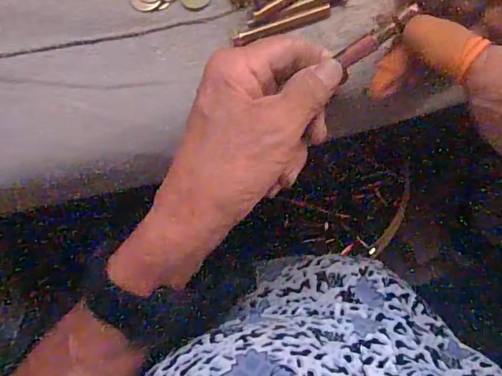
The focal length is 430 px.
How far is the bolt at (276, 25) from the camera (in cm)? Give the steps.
Opposite edges: (233, 42), (331, 9)
Physical size ~ 6.3 cm
Size in pixels = sqrt((331 - 233)**2 + (42 - 9)**2) = 103 px
Distance from the camera = focal length * physical size / size in pixels = 430 * 6.3 / 103 = 26.3 cm
